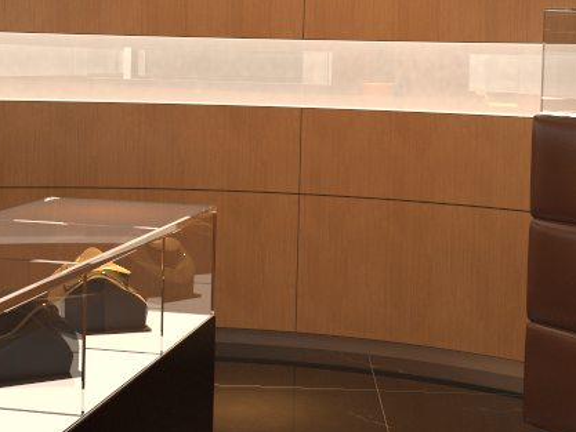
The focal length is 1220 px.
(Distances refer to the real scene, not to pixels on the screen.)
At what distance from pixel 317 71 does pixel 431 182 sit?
0.94m

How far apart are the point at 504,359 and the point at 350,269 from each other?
40.2 inches

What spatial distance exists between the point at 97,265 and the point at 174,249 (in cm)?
69

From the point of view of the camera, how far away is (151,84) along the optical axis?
731cm

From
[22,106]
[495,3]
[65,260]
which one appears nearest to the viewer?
[65,260]

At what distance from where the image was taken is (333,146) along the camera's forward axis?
7.23 metres

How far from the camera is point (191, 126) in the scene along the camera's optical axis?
7.34 m

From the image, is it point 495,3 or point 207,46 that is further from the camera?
point 207,46

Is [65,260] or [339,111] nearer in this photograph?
[65,260]

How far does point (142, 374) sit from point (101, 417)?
34cm

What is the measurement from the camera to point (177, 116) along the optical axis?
7.33 m

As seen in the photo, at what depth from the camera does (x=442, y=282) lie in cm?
707

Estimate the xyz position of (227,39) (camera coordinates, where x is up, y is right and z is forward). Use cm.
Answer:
(106, -36, 727)

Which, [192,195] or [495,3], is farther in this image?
[192,195]

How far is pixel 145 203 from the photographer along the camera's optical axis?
13.7 ft

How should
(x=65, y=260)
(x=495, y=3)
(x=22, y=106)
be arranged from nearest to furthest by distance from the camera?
(x=65, y=260) → (x=495, y=3) → (x=22, y=106)

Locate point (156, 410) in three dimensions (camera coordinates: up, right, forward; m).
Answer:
(-0.56, -0.38, 3.58)

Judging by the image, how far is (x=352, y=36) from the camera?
7120mm

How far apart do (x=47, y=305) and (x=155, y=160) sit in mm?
4685

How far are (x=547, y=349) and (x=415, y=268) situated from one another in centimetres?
148

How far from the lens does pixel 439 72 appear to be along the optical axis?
6.95m

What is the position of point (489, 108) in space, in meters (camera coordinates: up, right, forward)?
(0.60, 1.12, 6.83)

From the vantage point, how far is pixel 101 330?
3079 millimetres
